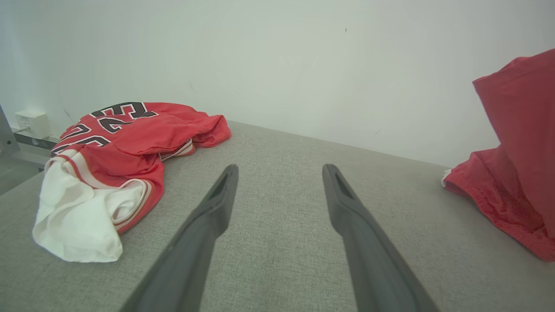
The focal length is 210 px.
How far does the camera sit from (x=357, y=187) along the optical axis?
0.324 m

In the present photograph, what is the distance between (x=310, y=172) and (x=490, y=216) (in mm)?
293

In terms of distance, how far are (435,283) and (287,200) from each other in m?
0.184

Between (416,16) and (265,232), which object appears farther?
(416,16)

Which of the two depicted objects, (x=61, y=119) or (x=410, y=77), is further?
(x=61, y=119)

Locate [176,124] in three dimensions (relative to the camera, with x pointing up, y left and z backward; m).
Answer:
(0.061, 0.153, -0.310)

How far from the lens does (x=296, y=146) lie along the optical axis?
1.381 feet

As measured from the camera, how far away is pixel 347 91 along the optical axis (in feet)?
1.978

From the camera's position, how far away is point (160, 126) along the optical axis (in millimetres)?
291

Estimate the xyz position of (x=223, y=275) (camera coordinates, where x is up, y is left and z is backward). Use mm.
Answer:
(-102, 51, -190)

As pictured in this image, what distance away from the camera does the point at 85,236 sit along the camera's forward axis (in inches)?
6.62

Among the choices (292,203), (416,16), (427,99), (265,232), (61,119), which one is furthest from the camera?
(61,119)

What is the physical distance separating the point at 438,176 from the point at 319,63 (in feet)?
1.326

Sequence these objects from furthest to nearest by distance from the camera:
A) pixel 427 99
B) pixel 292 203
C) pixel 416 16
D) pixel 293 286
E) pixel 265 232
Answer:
1. pixel 427 99
2. pixel 416 16
3. pixel 292 203
4. pixel 265 232
5. pixel 293 286

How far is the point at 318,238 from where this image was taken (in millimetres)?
234

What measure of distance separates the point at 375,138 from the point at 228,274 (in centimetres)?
61.6

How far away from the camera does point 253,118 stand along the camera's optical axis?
2.178 feet

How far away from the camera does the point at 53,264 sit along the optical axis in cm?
17.3

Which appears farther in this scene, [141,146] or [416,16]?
[416,16]

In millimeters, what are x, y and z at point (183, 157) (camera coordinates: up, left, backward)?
(11, 147, -320)

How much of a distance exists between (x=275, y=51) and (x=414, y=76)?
1.286 ft

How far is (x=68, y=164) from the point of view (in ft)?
0.660

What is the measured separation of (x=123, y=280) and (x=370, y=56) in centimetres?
66.9
